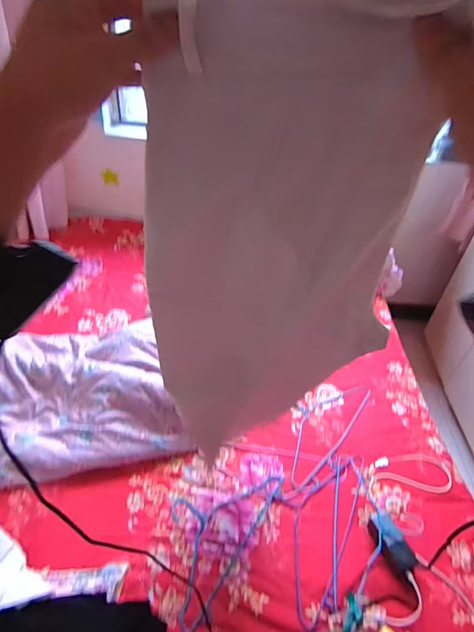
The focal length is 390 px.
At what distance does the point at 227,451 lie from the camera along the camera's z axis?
1117 millimetres

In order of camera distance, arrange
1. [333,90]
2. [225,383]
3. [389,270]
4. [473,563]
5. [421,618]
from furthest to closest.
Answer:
[389,270]
[473,563]
[421,618]
[225,383]
[333,90]

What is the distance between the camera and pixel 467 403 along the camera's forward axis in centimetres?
167.7

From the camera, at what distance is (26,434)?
1077mm

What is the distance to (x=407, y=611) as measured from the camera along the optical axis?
852 millimetres

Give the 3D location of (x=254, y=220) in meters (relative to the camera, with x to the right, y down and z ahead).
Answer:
(0.019, -0.096, 0.381)

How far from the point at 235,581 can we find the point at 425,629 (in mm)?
409

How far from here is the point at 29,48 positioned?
0.742 feet

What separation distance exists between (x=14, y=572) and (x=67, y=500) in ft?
0.648

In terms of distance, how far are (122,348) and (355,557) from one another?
849 millimetres

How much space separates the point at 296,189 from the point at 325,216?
38 millimetres

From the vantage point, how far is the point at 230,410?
73.1 cm

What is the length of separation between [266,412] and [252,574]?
0.416 metres

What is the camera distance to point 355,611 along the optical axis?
2.838 feet

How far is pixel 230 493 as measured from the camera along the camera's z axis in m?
1.041

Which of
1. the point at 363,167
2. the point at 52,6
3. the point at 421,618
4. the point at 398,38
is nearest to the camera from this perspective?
the point at 52,6

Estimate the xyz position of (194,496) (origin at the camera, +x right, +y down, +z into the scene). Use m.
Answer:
(-0.105, 0.459, 1.032)

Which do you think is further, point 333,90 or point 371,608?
point 371,608

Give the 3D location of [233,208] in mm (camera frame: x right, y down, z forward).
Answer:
(-3, -106, 374)

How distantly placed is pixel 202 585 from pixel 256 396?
486mm

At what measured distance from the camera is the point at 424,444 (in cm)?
116.3

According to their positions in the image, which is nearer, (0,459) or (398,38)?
(398,38)

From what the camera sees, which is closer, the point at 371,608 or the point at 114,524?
the point at 371,608
